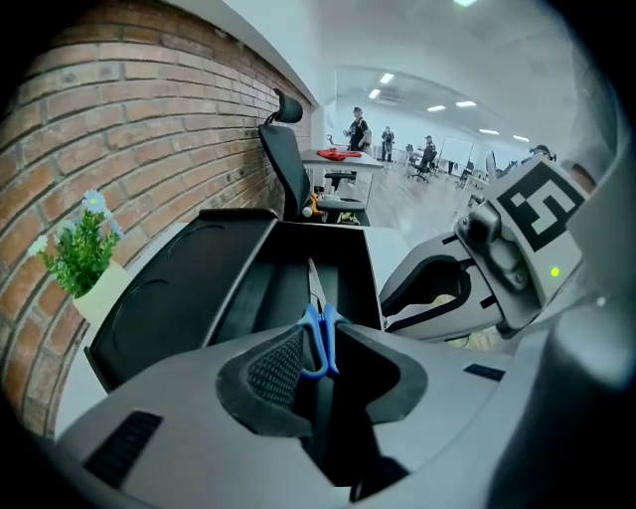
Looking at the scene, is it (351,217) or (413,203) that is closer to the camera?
(351,217)

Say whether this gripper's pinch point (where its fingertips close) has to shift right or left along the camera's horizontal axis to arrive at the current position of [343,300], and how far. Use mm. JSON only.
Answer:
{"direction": "right", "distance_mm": 24}

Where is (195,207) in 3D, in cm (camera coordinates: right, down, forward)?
(-42.8, -15.7, 42.5)

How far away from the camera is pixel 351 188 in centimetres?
289.6

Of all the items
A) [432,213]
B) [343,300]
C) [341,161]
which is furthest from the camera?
[432,213]

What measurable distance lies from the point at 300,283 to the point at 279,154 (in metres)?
0.785

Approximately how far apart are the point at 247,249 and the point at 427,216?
2862 mm

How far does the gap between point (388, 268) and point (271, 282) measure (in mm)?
181

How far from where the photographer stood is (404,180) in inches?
139.60

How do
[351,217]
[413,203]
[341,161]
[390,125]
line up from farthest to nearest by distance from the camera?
[390,125]
[413,203]
[341,161]
[351,217]

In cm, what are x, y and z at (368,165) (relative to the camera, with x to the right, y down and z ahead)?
(40.5, -69.9, 107.4)

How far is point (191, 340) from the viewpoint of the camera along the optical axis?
7.8 cm

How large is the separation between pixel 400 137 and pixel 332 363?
625.7cm

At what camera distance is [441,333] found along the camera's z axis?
8.7 cm

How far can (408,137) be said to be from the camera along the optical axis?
151.37 inches

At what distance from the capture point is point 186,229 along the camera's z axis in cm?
18.2

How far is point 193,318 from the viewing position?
0.091 m

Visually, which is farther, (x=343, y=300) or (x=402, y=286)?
(x=343, y=300)

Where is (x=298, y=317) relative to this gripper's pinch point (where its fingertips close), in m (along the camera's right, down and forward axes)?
(-0.031, 0.024, 0.056)

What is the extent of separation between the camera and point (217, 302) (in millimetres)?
103

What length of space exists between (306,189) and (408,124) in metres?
5.496

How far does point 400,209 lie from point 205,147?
2.709m

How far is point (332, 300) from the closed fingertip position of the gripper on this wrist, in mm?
74

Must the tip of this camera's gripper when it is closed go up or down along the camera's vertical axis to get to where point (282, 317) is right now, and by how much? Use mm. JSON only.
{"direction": "down", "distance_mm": 24}

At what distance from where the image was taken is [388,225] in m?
1.990

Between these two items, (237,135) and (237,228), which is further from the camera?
(237,135)

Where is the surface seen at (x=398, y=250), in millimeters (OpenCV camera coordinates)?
(155, -4, 266)
